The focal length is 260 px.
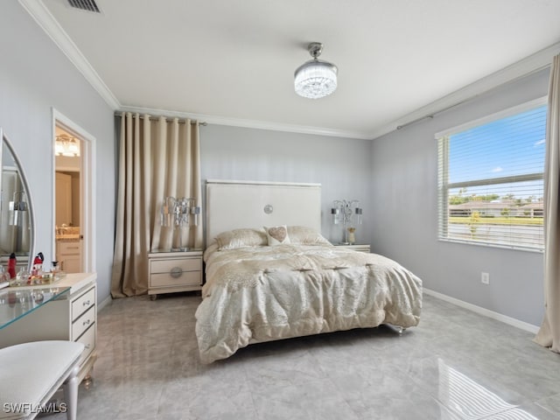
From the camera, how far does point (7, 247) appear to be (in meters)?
1.62

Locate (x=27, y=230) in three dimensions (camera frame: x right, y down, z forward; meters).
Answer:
(-1.69, 0.14, 1.77)

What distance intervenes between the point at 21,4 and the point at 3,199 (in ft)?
4.28

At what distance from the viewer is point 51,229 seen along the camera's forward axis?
2062 millimetres

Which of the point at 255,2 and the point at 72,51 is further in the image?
the point at 72,51

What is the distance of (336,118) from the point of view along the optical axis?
4145 mm

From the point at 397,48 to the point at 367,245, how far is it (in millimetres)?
2881

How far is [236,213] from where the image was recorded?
4.13 meters

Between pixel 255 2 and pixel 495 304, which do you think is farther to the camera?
pixel 495 304

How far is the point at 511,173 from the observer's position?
2.77m

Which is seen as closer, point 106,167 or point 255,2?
point 255,2

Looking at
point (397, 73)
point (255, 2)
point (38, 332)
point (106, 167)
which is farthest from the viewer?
point (106, 167)

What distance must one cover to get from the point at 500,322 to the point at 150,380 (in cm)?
335

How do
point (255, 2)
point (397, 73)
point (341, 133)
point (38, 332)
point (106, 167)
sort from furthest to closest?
point (341, 133), point (106, 167), point (397, 73), point (255, 2), point (38, 332)

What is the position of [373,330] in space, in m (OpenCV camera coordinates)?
(0.92, 1.19, 2.61)

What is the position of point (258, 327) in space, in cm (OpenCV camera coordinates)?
(-17, 93, 208)

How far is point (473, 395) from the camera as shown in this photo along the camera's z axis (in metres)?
1.65

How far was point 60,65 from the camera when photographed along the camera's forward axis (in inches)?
88.3

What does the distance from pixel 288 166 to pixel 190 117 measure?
171 centimetres

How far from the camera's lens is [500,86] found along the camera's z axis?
9.12ft

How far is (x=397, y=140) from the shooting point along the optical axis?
434cm

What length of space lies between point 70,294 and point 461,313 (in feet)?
12.0

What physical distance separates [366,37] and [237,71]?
128 centimetres
